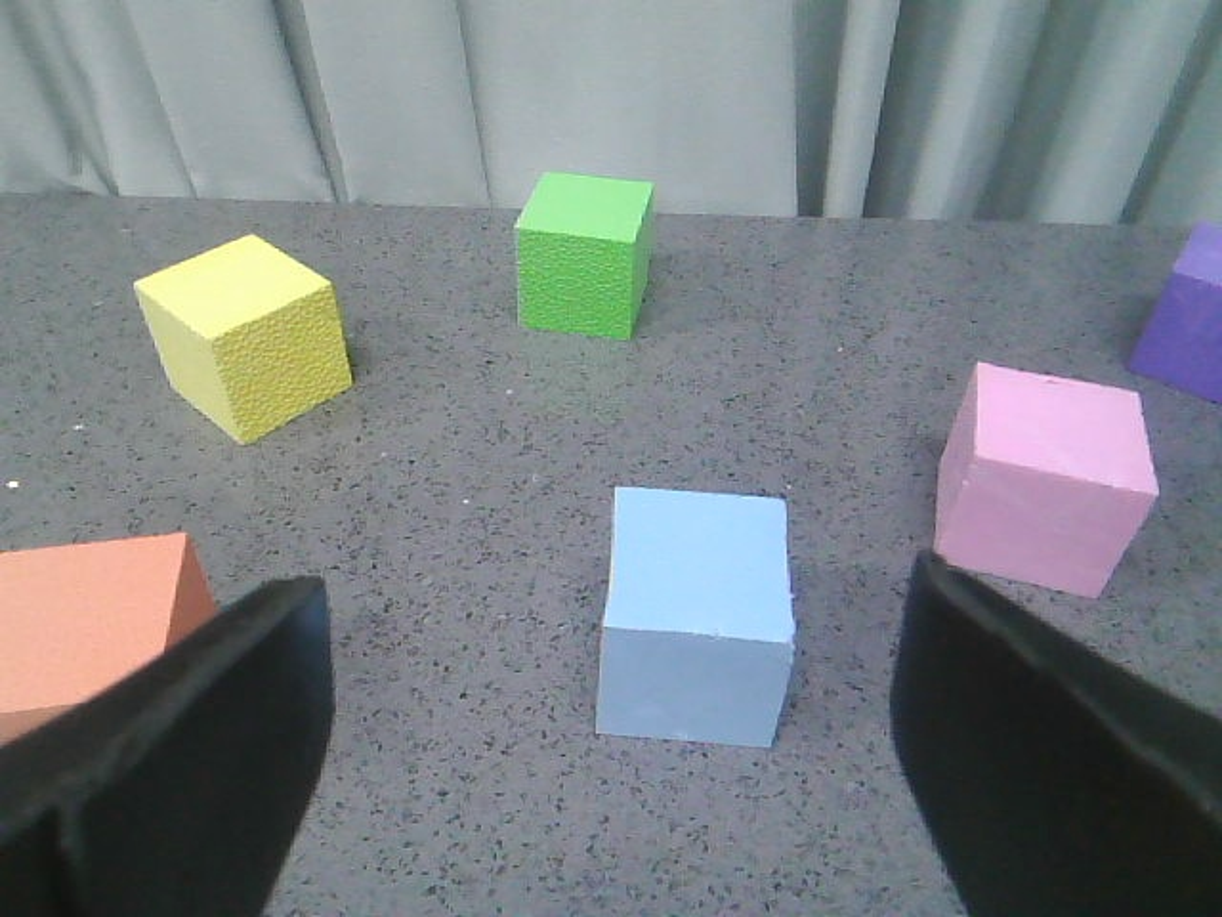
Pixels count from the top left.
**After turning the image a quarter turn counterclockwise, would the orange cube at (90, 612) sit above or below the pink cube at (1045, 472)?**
Below

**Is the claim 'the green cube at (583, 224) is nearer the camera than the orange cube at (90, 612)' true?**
No

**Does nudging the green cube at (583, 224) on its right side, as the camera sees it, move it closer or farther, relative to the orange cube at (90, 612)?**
Closer

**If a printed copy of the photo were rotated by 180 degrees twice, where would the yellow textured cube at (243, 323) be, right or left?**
Left

